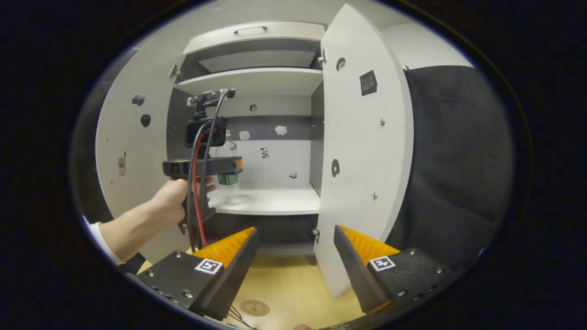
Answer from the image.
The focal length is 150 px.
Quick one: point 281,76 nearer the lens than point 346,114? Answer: No
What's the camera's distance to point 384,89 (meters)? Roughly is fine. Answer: Looks like 0.12 m.
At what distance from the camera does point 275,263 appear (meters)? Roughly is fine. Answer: Depth: 0.50 m.
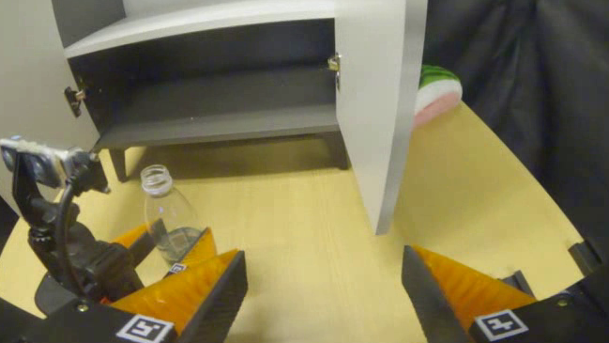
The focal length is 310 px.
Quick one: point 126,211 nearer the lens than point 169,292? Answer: No
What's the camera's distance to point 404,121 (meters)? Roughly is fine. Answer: Looks like 0.20 m.
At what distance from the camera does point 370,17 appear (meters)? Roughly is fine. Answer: Depth: 0.21 m.
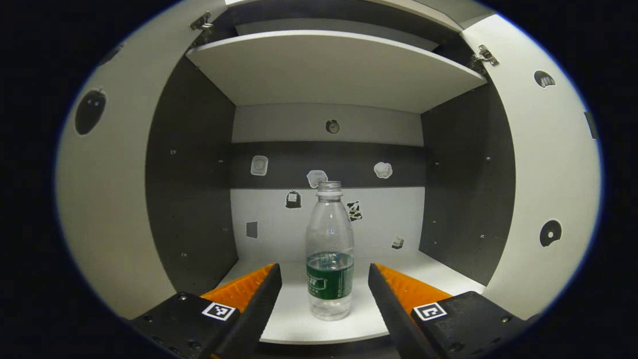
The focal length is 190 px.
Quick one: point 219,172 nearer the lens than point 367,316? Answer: No
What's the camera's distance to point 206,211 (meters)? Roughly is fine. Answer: Looks like 0.27 m.
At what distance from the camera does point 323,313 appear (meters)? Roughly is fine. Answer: Depth: 0.19 m.
